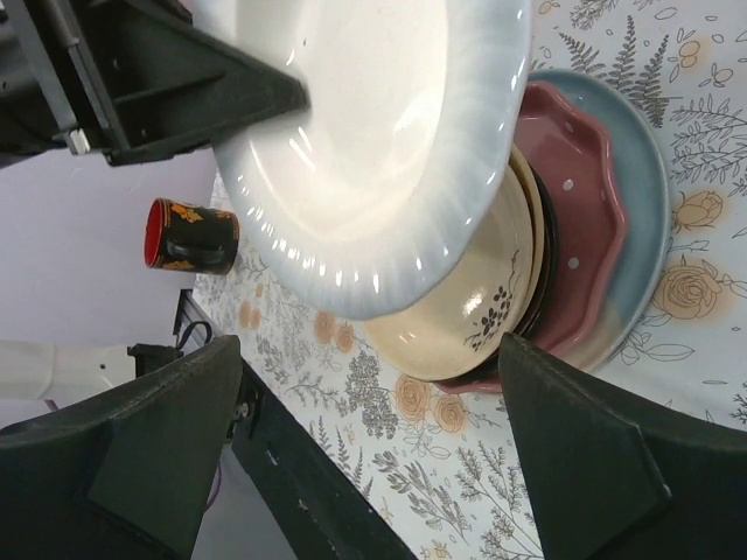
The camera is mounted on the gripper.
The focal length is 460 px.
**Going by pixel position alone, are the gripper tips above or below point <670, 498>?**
above

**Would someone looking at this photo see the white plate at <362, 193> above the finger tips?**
yes

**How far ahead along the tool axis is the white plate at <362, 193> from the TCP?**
approx. 2.4 inches

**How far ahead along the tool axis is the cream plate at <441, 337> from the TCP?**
approx. 3.0 inches

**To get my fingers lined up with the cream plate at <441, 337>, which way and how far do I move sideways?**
1.7 inches right

